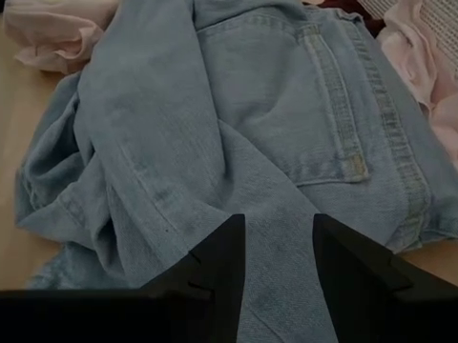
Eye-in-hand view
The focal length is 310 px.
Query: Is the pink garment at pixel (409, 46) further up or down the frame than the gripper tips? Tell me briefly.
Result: In the frame, the pink garment at pixel (409, 46) appears further up.
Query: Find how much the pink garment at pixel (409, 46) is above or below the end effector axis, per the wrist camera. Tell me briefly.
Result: Target offset 6.5 centimetres up.
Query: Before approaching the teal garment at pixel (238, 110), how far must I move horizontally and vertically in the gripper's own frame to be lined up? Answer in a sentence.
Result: Aligning the claw with the teal garment at pixel (238, 110) in the gripper's frame takes 1.8 centimetres to the left and 2.2 centimetres up.
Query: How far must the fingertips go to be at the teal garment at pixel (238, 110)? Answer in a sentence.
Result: The fingertips are 12.1 centimetres from the teal garment at pixel (238, 110).
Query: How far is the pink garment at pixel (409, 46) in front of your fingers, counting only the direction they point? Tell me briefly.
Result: 15.8 centimetres from the fingertips.
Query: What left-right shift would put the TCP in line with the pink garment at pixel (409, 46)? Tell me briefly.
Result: Looks like 11.2 centimetres to the right.
